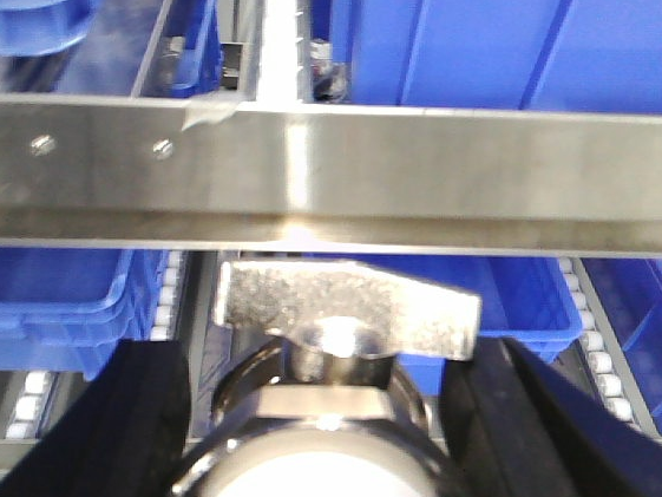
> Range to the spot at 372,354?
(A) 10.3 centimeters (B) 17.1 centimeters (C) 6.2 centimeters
A
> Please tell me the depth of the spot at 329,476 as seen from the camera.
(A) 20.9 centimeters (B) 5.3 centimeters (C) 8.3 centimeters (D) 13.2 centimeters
C
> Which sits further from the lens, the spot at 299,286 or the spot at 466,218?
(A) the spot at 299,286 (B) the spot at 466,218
B
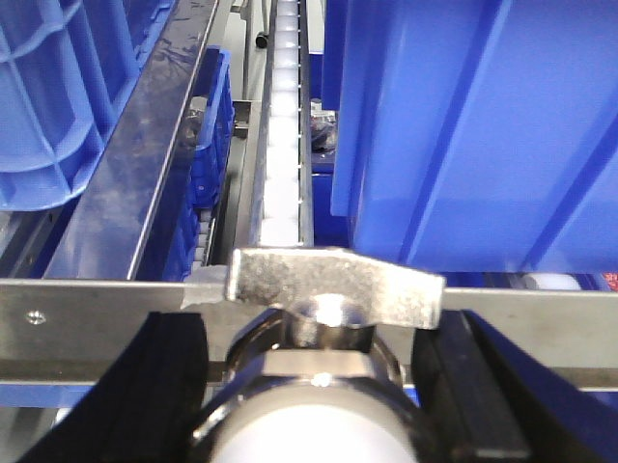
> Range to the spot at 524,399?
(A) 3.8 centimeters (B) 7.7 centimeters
B
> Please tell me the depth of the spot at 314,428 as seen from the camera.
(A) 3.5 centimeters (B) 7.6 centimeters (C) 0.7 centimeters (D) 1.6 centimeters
B
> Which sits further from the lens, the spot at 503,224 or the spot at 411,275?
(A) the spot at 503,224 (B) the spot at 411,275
A
